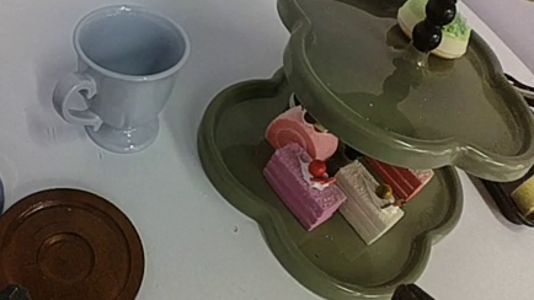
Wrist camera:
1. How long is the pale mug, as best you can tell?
Approximately 4.5 inches.
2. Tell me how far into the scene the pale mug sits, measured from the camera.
Approximately 13.3 inches.
